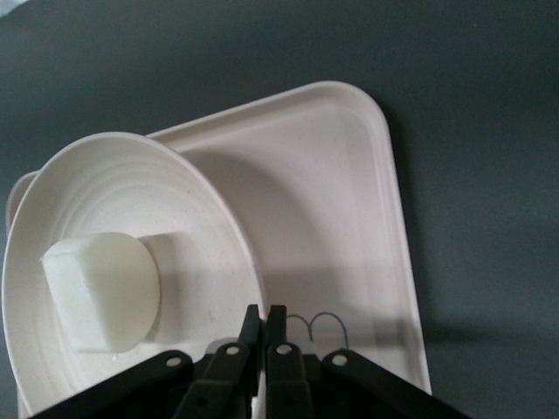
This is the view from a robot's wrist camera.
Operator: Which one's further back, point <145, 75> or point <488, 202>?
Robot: That's point <145, 75>.
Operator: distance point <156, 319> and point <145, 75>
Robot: Looks like 167 mm.
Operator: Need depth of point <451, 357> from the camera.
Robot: Estimated at 162 mm.
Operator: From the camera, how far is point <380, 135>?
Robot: Roughly 173 mm from the viewpoint.
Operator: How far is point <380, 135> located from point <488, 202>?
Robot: 60 mm or so.
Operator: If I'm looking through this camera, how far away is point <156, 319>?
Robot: Somewhere near 192 mm.
